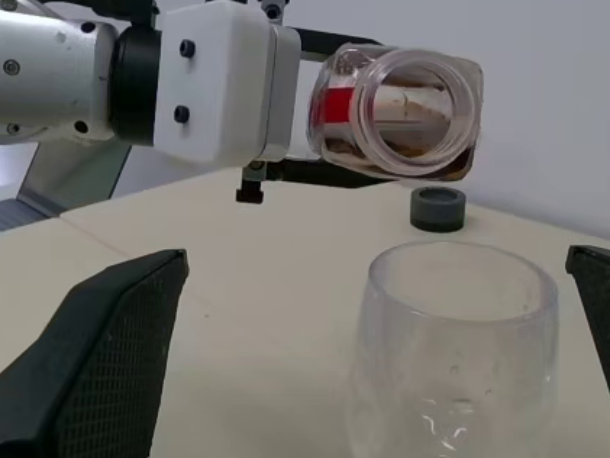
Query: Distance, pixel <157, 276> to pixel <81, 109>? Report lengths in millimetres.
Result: Straight line: 151 millimetres.
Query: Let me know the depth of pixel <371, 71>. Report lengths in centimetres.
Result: Close to 17.2 centimetres.
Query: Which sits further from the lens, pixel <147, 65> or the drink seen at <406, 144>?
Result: The farther one is pixel <147, 65>.
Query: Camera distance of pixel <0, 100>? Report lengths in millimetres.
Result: 212 millimetres.
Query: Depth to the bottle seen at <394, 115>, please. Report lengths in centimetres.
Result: 17.4 centimetres from the camera.
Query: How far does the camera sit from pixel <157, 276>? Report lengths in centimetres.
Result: Pixel <157, 276> sits about 8.6 centimetres away.
